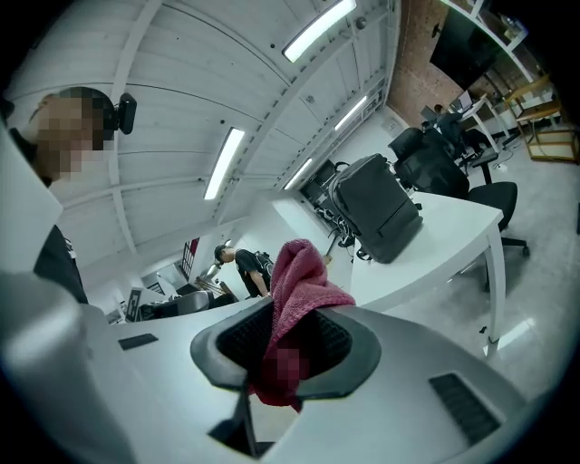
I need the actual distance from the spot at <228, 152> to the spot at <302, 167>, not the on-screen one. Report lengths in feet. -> 8.1 ft.
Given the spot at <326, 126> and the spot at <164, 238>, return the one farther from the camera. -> The spot at <326, 126>.
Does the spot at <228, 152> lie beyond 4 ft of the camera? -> Yes.
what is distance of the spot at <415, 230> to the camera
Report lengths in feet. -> 1.5 ft.
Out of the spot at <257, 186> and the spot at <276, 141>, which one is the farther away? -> The spot at <257, 186>.
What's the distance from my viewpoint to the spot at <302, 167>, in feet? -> 11.9 ft.
